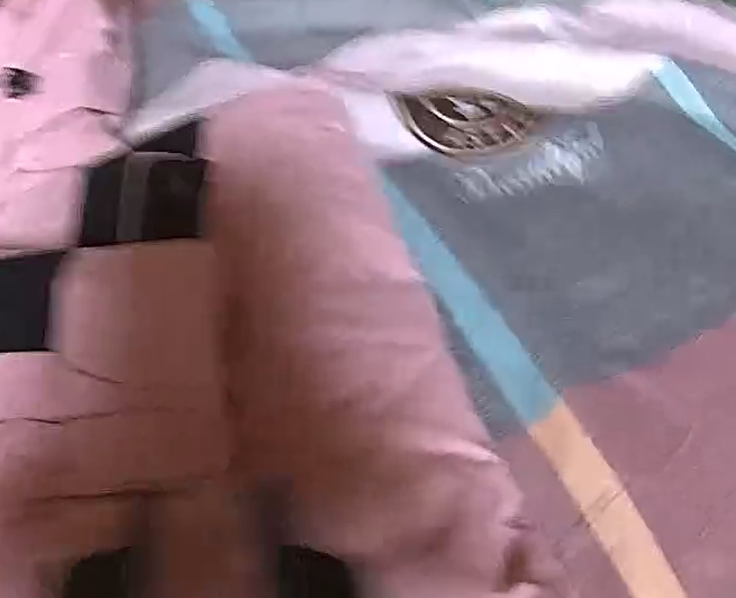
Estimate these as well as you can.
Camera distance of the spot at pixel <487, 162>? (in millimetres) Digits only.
328

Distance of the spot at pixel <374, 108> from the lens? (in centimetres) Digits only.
35.0

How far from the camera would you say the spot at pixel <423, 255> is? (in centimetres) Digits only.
28.8

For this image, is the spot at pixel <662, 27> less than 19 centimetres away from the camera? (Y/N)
N

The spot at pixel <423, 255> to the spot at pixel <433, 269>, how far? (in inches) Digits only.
0.3

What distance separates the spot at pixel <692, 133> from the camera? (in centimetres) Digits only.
35.1

